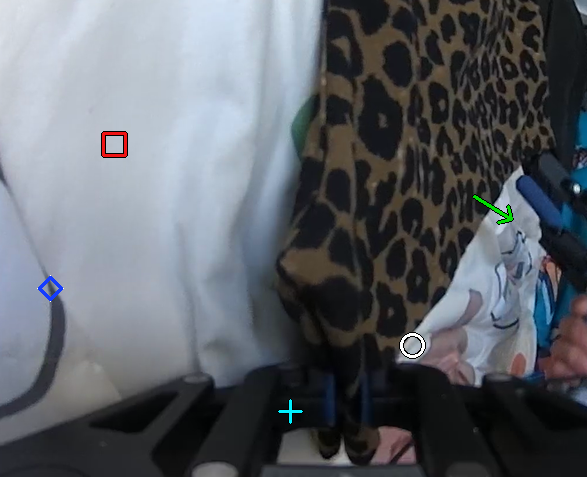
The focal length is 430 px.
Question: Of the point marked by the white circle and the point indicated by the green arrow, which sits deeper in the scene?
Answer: point indicated by the green arrow

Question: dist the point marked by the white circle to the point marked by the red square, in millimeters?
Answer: 189

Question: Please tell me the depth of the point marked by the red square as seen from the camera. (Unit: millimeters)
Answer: 96

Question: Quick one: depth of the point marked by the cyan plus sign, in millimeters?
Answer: 93

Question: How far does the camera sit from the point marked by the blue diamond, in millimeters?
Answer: 88

